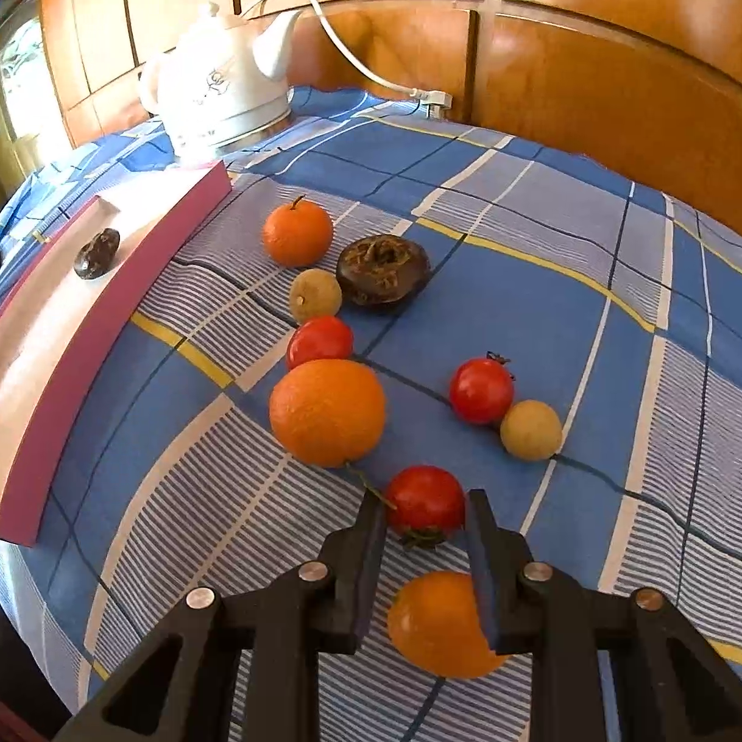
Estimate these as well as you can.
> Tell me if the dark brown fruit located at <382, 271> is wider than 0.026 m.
yes
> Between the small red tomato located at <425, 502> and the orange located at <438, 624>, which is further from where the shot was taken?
the small red tomato
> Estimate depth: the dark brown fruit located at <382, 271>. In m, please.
around 0.169 m
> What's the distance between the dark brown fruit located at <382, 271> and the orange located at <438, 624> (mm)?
around 148 mm
